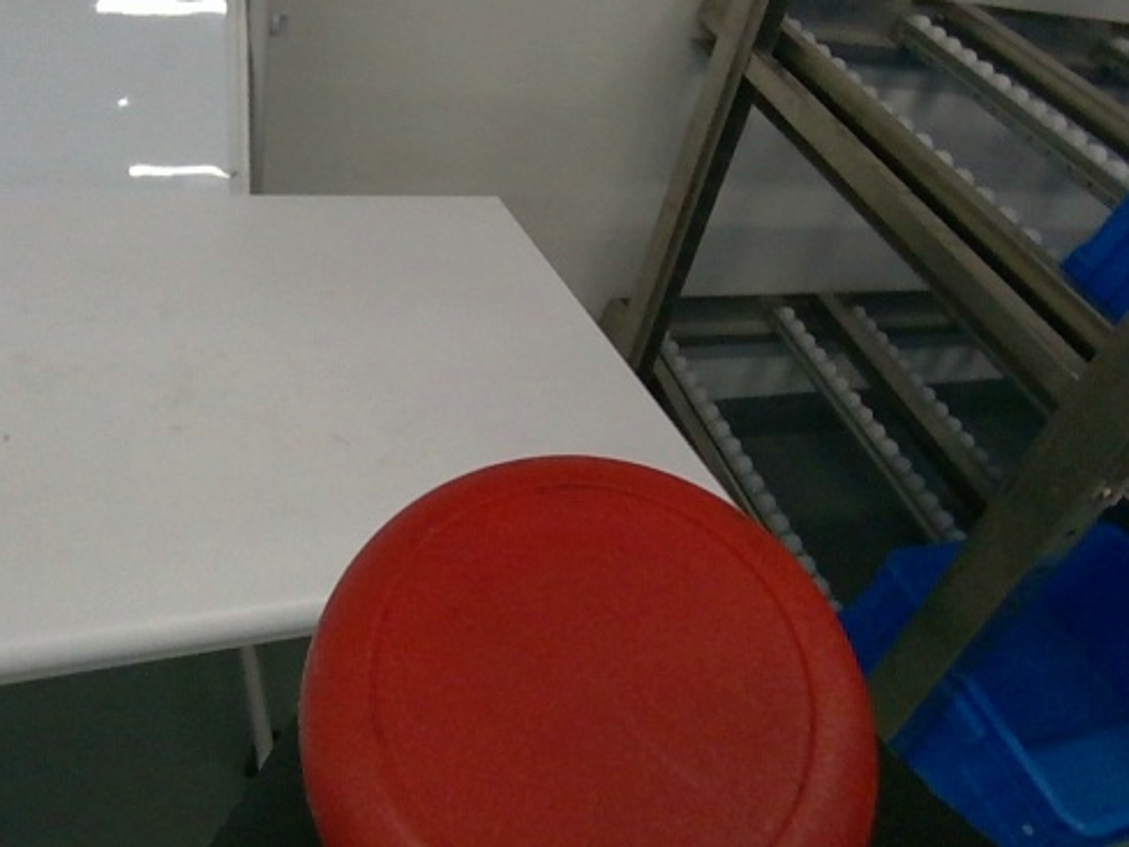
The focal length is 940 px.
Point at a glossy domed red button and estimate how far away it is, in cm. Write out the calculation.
Position in the image: (585, 698)
Edges: (303, 686), (862, 686)
Size in the image = 862 - 303 = 559 px
Actual size ≈ 3.9 cm
Depth = focal length · actual size / size in the image = 940 · 3.9 / 559 = 6.6 cm
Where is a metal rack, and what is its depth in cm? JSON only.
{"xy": [1102, 379], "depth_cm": 76.9}
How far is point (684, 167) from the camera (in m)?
1.258
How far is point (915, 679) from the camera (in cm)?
96.1
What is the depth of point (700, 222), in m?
1.297
